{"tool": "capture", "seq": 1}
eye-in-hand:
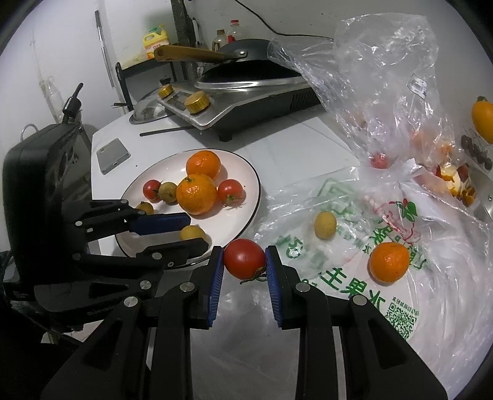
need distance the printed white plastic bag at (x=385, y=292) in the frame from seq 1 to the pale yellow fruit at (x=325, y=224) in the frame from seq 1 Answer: 9.7 cm.
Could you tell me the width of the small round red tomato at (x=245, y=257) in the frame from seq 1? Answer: 2.8 cm.
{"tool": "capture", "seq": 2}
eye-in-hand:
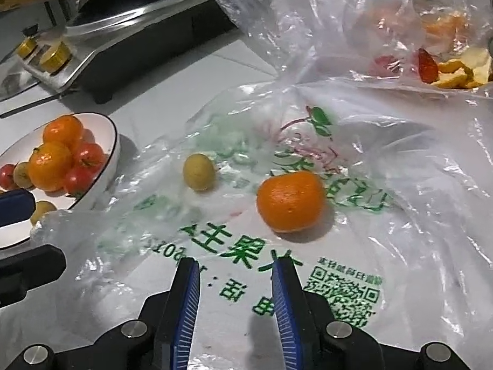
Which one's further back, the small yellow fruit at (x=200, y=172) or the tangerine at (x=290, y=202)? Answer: The small yellow fruit.
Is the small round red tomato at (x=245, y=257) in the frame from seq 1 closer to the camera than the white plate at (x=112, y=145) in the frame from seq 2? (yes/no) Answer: Yes.
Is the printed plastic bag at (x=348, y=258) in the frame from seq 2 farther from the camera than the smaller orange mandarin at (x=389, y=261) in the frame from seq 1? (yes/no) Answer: Yes.
